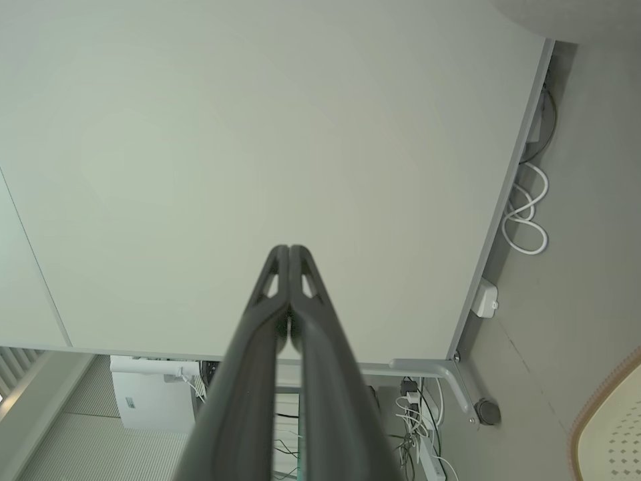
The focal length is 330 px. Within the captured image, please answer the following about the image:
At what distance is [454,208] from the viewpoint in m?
0.77

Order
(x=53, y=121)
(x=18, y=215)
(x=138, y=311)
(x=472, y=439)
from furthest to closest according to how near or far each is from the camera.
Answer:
(x=472, y=439) → (x=138, y=311) → (x=18, y=215) → (x=53, y=121)

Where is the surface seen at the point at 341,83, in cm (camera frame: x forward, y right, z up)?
(63.3, 4.0, 30.3)

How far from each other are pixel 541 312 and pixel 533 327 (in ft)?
0.15

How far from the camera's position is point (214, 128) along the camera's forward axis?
65.8cm

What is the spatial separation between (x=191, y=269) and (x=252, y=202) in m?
0.25

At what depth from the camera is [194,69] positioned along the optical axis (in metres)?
0.60

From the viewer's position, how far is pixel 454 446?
111.3cm

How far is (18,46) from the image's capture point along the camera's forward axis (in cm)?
54.7

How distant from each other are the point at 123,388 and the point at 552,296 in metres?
1.31

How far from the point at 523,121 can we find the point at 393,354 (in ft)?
2.28

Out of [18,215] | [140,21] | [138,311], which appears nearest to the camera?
[140,21]

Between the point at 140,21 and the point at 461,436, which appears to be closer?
the point at 140,21

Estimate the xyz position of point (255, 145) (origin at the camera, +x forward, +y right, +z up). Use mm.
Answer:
(681, -138, 200)

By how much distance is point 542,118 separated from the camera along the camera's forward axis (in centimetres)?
72.5

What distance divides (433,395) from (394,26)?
4.150 feet

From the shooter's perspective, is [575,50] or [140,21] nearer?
[140,21]

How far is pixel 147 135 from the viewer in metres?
0.65

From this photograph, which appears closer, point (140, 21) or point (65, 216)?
point (140, 21)

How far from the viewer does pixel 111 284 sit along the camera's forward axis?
2.747 feet

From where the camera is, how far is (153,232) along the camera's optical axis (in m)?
0.77

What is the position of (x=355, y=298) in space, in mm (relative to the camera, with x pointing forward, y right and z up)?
(893, 92, -155)

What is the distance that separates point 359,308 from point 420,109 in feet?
1.70
